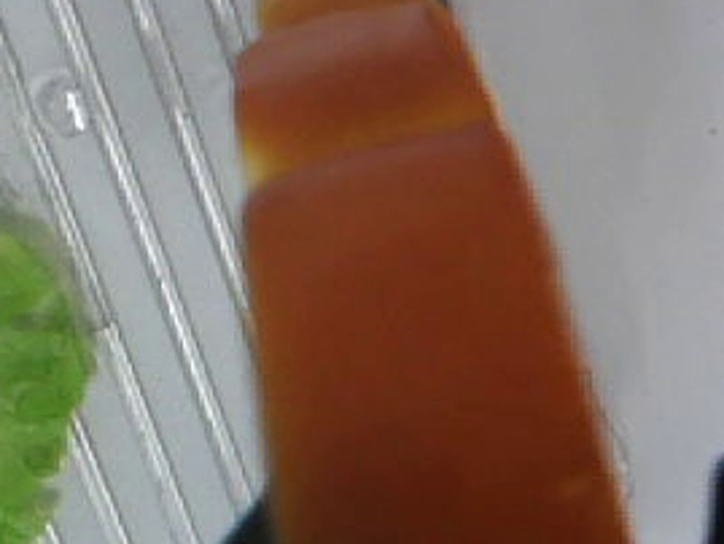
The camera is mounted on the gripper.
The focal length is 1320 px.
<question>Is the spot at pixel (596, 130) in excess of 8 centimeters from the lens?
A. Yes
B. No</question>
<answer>A.</answer>
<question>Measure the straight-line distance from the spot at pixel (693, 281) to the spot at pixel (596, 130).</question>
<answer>2.8 centimeters</answer>
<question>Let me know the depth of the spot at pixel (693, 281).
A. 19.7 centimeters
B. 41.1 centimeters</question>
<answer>A.</answer>
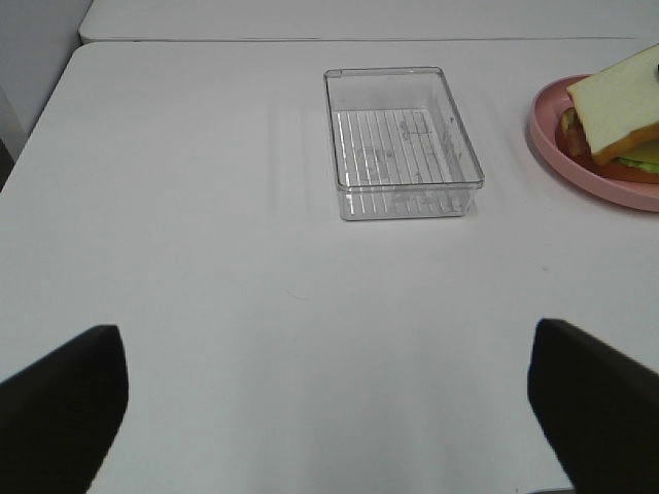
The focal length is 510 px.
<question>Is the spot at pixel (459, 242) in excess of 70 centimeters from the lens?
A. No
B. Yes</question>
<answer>A.</answer>
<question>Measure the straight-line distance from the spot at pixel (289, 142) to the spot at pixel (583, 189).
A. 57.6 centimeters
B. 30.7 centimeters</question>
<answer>B.</answer>
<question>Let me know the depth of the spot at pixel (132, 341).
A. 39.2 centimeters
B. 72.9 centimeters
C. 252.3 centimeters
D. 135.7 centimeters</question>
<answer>A.</answer>
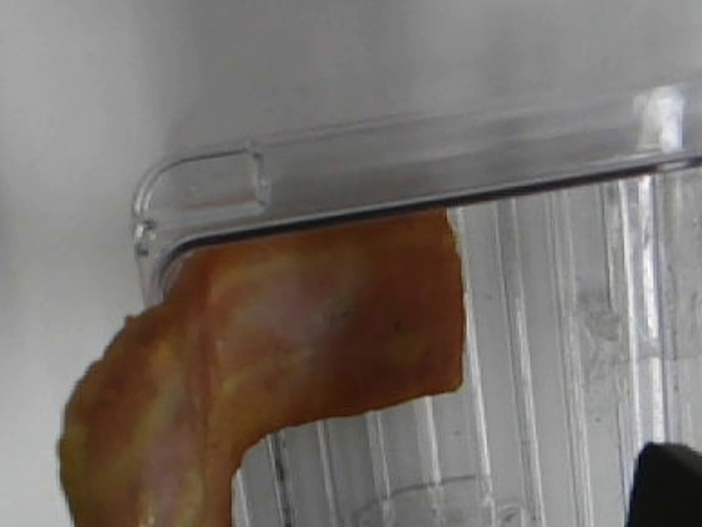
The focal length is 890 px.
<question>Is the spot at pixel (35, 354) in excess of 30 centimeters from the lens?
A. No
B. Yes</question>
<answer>A.</answer>
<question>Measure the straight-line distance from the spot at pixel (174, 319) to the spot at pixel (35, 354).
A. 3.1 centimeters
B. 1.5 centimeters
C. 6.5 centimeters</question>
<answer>C.</answer>
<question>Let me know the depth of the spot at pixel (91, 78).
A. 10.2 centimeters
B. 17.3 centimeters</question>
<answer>B.</answer>
